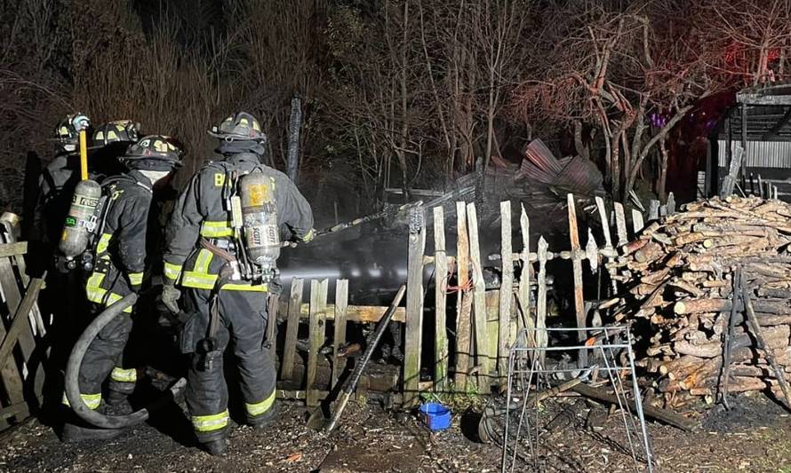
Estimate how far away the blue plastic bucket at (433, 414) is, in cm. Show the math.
Endpoints: (420, 415), (451, 415)
Actual size ~ 24.3 cm
Size in pixels = 451 - 420 = 31 px
Focal length ~ 700 px
Depth = focal length * actual size / size in pixels = 700 * 24.3 / 31 = 548.7 cm
